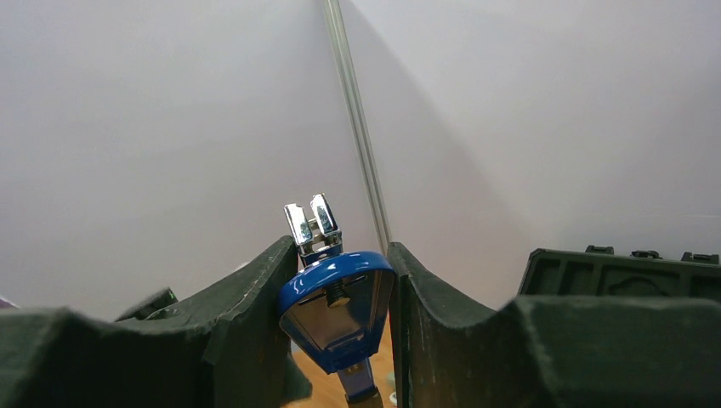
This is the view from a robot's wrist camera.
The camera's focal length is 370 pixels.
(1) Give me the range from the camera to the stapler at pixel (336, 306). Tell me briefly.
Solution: Roughly 110 mm from the viewpoint.
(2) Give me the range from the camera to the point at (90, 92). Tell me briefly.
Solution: Roughly 695 mm from the viewpoint.
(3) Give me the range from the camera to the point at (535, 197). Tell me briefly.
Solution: Roughly 676 mm from the viewpoint.
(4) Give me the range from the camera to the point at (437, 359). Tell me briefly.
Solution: Roughly 64 mm from the viewpoint.
